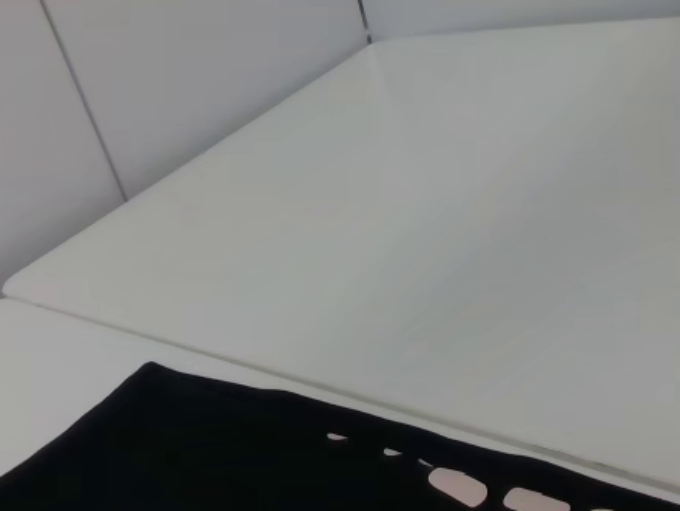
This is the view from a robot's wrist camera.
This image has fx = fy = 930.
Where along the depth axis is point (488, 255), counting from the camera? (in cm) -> 62.6 cm
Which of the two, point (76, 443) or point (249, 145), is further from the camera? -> point (249, 145)
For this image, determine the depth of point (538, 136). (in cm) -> 77.3 cm
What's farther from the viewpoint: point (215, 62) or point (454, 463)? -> point (215, 62)
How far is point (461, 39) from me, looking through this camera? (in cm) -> 107.3 cm
